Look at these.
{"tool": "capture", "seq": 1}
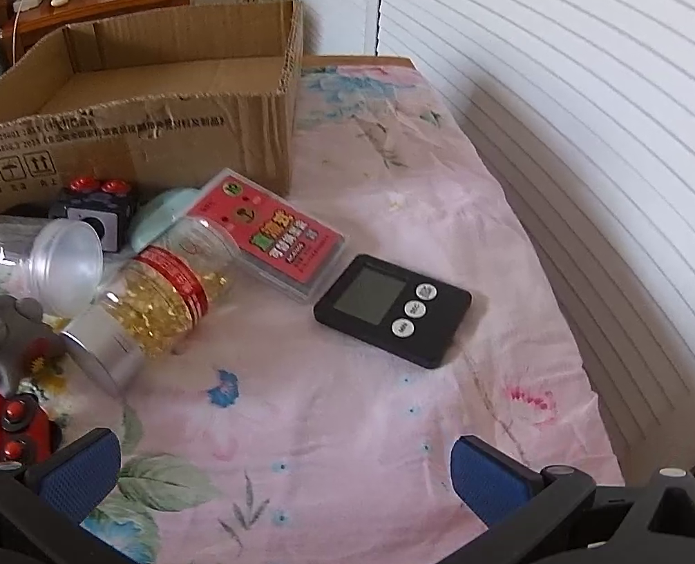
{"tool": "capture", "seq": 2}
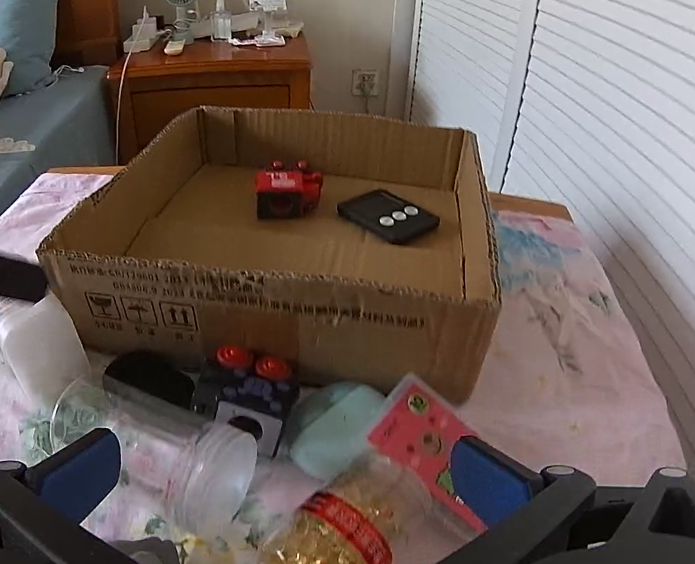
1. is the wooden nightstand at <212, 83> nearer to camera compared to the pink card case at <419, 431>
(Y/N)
N
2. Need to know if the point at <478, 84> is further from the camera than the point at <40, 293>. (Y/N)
Y
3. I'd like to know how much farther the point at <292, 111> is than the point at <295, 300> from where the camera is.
19.0 cm
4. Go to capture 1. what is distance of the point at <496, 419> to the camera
22.2 cm
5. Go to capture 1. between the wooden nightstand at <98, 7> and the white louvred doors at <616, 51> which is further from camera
The wooden nightstand
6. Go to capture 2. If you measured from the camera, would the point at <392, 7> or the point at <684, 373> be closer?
The point at <684, 373>
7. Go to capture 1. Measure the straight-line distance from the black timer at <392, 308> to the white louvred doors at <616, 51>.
30.6 cm
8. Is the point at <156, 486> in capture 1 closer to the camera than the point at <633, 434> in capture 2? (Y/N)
Y
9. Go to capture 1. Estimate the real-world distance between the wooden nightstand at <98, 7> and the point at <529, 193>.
104.0 cm
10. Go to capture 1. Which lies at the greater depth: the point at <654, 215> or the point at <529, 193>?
The point at <529, 193>
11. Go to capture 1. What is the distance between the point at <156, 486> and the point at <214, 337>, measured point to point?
8.3 cm
